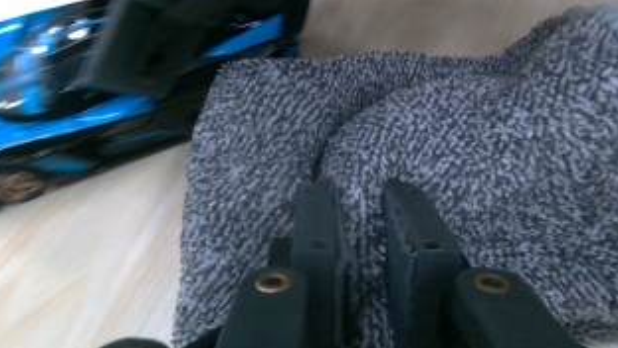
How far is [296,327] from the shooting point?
0.056 metres

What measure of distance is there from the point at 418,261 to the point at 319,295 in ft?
0.055

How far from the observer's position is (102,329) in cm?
13.6

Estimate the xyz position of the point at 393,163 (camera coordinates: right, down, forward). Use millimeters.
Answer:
(18, -2, 90)

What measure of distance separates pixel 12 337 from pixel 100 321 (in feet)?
0.094

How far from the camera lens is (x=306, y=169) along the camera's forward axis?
9.5cm

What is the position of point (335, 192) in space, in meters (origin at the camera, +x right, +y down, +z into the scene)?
(0.006, 0.004, 0.088)

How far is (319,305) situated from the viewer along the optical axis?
0.227ft

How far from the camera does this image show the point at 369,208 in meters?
0.086

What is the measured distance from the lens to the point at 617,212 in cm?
8.3

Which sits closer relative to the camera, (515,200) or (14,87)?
(515,200)

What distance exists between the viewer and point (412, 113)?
95mm

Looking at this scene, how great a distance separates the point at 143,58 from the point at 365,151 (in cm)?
7.2

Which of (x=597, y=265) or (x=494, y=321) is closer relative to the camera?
(x=494, y=321)

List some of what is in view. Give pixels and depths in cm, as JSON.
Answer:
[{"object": "grey cloth", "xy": [512, 149], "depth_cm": 8.9}]

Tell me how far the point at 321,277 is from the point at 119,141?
110mm

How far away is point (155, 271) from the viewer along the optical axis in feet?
0.469

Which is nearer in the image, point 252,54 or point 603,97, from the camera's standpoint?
point 603,97
